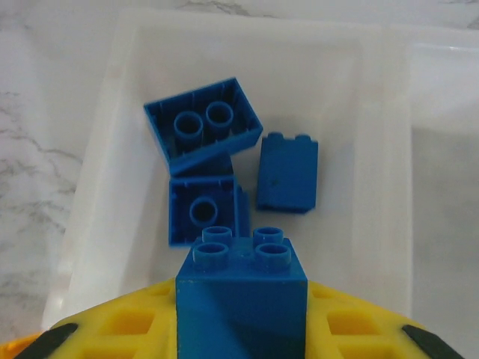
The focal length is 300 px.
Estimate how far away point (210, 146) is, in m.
0.132
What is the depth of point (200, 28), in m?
0.136
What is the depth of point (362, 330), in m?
0.071
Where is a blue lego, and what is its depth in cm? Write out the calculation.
Position in the image: (241, 295)
Opposite edges: (176, 292), (307, 292)
Apparent size = 307 - 176 = 131 px
True size: about 3.2 cm
Distance from the camera = focal length * true size / apparent size = 300 * 3.2 / 131 = 7.3 cm
